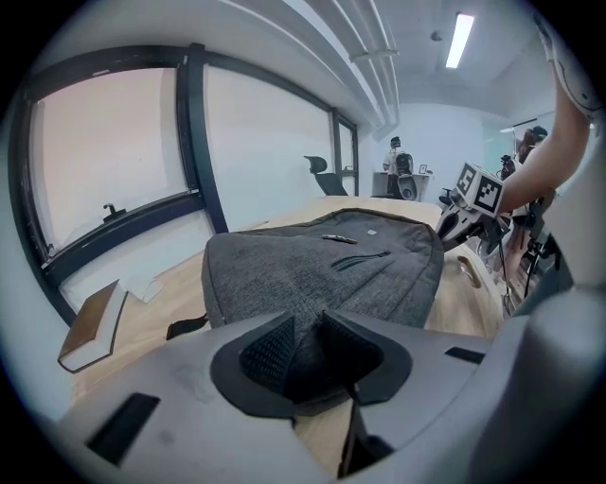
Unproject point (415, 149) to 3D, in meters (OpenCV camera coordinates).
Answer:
(2.308, -1.934, 2.268)

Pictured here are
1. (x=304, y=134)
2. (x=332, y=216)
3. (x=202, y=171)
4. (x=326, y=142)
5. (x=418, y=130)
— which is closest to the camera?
(x=332, y=216)

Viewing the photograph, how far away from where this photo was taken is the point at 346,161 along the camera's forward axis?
2.047 metres

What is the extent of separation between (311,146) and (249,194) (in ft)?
2.892

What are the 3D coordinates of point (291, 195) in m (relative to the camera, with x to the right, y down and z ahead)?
(-0.121, -0.393, 1.178)

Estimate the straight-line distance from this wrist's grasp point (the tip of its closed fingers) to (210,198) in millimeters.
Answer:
738

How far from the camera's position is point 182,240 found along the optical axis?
578 mm

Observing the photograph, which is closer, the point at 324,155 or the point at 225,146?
the point at 225,146

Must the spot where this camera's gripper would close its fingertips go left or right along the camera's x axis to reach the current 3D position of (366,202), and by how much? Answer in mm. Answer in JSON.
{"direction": "right", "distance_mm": 329}

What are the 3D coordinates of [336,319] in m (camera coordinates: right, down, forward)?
(0.022, 0.055, 0.091)

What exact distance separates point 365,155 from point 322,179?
179.4 centimetres

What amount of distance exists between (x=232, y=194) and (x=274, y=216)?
0.367 meters

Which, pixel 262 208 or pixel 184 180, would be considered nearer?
pixel 184 180

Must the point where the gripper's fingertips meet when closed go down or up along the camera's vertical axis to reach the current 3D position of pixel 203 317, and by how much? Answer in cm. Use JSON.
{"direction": "down", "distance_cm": 6.7}

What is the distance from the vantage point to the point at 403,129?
86.62 inches

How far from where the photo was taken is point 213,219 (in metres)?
0.648

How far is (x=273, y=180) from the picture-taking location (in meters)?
0.992

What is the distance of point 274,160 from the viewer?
96.3cm

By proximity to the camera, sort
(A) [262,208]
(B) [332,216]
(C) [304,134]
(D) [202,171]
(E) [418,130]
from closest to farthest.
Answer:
(B) [332,216]
(D) [202,171]
(A) [262,208]
(C) [304,134]
(E) [418,130]

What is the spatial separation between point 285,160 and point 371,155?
2.018 m

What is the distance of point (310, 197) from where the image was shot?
140.6cm

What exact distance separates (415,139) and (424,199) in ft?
4.335

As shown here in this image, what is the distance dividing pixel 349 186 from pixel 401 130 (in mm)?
1886

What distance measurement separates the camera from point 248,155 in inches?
31.25

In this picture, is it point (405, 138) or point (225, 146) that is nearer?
point (225, 146)

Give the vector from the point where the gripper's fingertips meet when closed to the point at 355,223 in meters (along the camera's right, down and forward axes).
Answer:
(0.138, -0.105, 0.292)

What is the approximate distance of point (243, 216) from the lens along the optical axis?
0.855 metres
